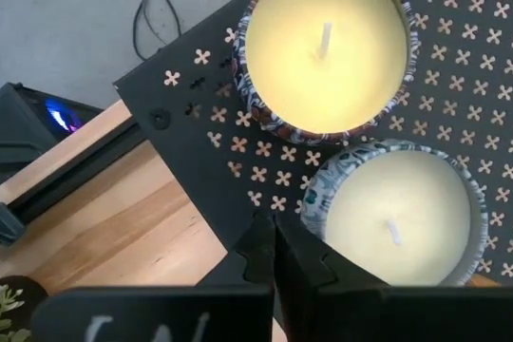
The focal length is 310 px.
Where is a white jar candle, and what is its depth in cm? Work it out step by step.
Position in the image: (393, 209)
Edge pixels: (324, 165), (480, 255)
Size in pixels = sqrt((480 - 324)^2 + (255 - 165)^2) = 180 px
Real size ≈ 6.2 cm
Depth = focal length * real size / size in pixels = 310 * 6.2 / 180 = 10.7 cm
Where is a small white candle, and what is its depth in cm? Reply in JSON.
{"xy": [326, 34], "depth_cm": 10.1}
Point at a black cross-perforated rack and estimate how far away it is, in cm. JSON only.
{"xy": [469, 112], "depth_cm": 13.7}
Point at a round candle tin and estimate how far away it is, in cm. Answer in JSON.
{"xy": [274, 123], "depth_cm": 10.4}
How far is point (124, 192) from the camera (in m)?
0.27
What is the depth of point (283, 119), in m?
0.10
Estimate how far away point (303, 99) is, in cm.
10.3
